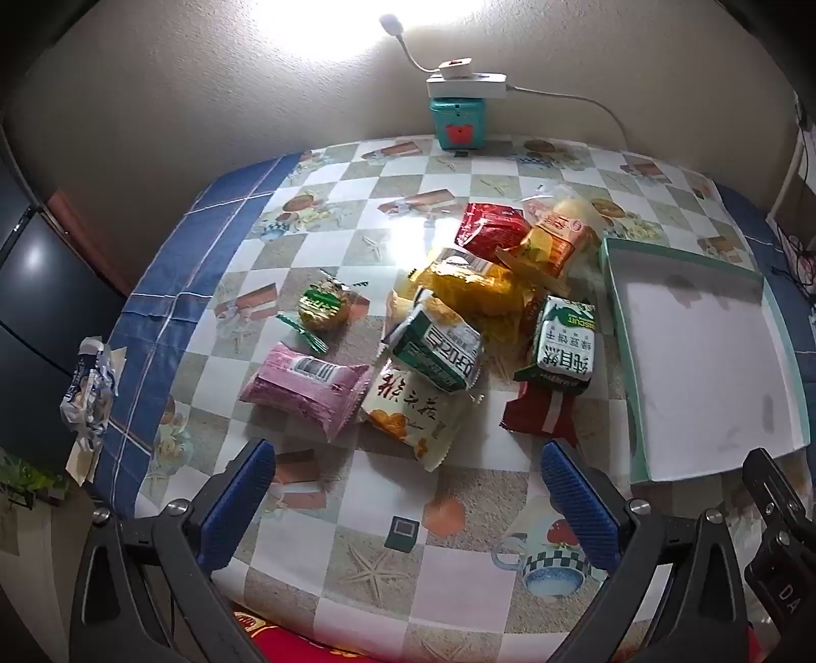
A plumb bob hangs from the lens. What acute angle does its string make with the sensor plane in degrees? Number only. 57
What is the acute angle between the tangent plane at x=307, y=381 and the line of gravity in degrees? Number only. 85
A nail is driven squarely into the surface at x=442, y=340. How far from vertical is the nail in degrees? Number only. 43
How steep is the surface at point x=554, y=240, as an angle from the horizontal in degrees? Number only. 4
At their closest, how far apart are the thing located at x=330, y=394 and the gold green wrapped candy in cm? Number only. 3.2
